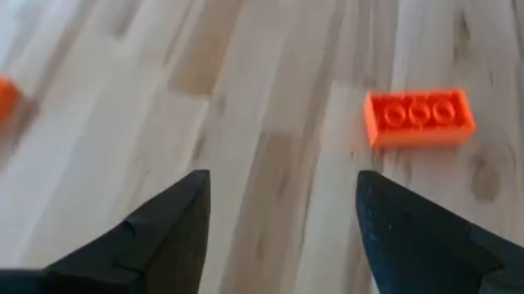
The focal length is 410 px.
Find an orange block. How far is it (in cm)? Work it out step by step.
Position in the image: (411, 118)
Edge pixels: (366, 120), (472, 116)
Size in the image = √((472 − 366)² + (120 − 116)²) = 106 px
Actual size ≈ 6.8 cm
Distance from the camera = focal length × actual size ÷ size in the image = 410 × 6.8 ÷ 106 = 26.3 cm
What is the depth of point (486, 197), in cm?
26.1
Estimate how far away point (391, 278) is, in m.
0.086
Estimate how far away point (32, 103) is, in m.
0.327
